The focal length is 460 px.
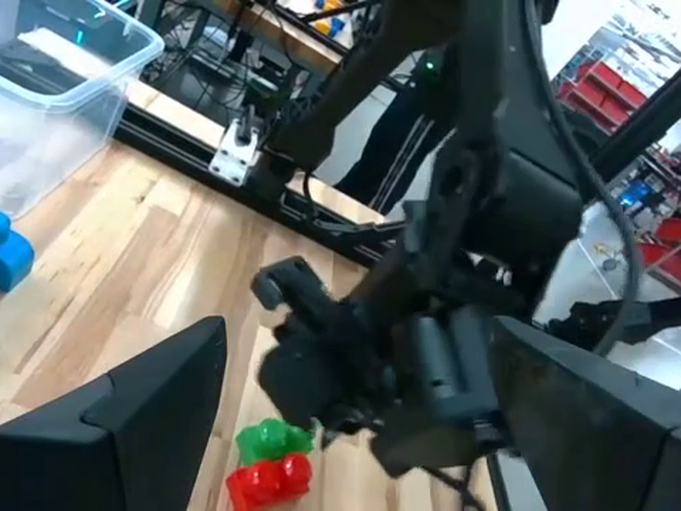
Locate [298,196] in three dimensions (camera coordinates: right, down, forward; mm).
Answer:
(-65, -90, 707)

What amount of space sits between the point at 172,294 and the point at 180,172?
0.733 ft

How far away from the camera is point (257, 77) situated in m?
2.694

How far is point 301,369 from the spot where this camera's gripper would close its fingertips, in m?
0.172

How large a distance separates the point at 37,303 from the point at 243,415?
0.206 meters

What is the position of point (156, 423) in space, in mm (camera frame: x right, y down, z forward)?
(-28, 26, 68)

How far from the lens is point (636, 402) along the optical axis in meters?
0.067

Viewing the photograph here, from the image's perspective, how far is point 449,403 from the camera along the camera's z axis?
210 millimetres

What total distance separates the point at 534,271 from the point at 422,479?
32.8 centimetres

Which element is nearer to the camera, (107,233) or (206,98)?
(107,233)

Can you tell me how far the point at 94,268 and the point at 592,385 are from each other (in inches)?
18.25

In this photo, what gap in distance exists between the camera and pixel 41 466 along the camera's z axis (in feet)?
0.142

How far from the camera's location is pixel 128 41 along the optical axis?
53.4 centimetres

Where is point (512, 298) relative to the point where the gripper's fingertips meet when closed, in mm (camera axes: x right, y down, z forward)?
(87, 3, 140)

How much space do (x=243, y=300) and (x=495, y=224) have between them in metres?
0.351

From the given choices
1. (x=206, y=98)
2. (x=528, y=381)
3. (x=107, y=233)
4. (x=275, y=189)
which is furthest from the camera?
(x=206, y=98)

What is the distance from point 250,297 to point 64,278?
0.195 m

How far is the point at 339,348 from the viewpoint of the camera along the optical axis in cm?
26.5

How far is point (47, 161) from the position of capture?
407mm

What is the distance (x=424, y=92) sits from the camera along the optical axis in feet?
5.669

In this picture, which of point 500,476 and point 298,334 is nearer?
point 298,334

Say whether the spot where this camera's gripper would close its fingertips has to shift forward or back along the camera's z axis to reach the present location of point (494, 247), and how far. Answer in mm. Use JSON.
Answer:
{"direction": "forward", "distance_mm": 133}

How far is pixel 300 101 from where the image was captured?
1.920ft

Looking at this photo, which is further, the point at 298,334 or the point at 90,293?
the point at 90,293

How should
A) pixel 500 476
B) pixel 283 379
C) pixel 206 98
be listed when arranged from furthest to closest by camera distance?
1. pixel 206 98
2. pixel 500 476
3. pixel 283 379

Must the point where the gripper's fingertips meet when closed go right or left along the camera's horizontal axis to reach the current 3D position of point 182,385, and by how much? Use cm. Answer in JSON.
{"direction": "left", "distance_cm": 3.2}

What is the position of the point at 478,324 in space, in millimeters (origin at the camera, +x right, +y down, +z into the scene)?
(70, 35, 236)
